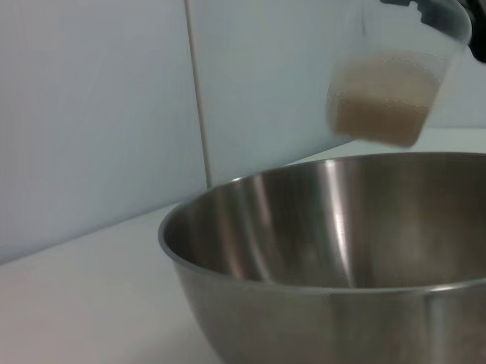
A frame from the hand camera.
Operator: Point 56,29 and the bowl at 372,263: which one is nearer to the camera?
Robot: the bowl at 372,263
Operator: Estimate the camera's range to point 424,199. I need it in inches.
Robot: 15.6 inches
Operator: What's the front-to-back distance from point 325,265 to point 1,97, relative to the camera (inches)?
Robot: 6.5 inches
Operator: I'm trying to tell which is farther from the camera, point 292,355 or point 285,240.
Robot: point 285,240
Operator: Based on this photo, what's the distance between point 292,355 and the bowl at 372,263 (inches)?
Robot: 7.1 inches
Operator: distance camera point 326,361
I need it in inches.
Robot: 9.1 inches
